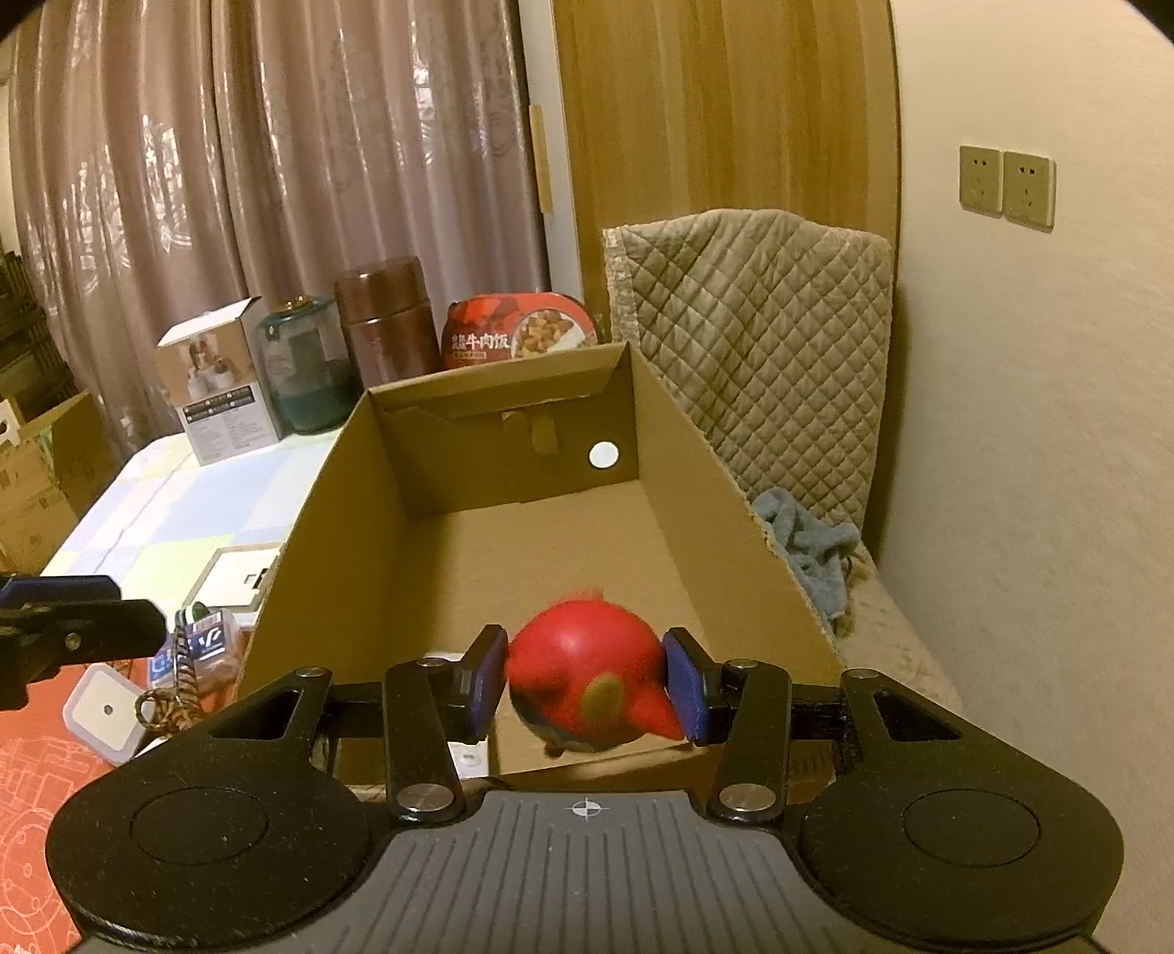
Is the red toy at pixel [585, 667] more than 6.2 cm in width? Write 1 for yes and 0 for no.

0

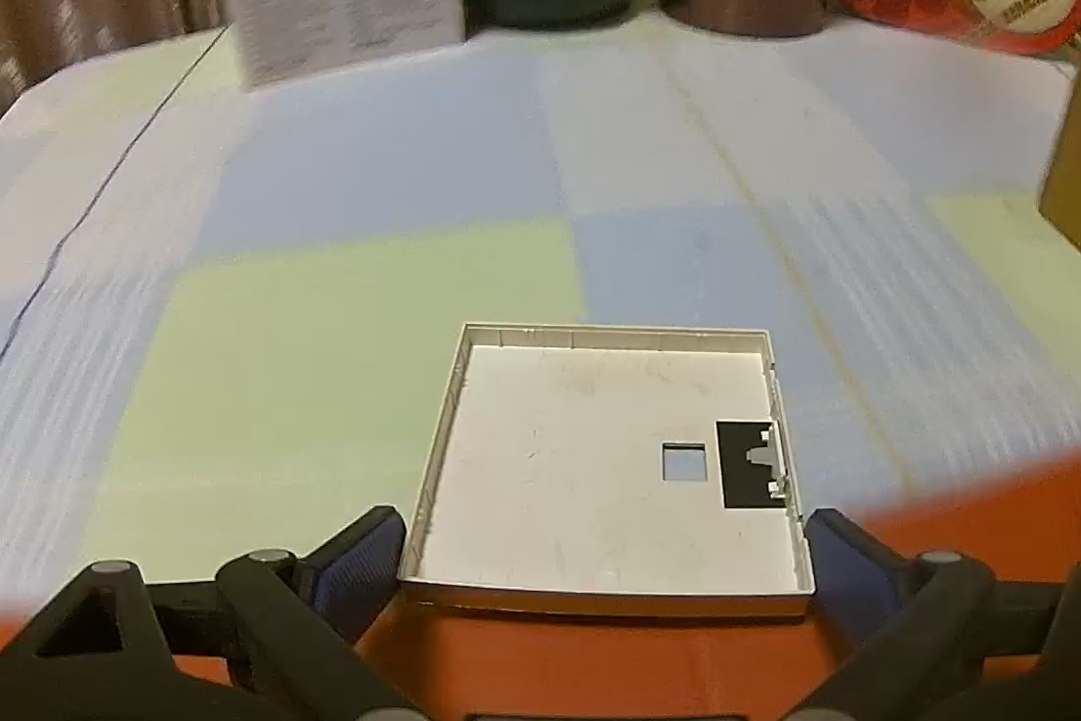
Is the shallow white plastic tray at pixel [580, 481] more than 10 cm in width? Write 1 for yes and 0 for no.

0

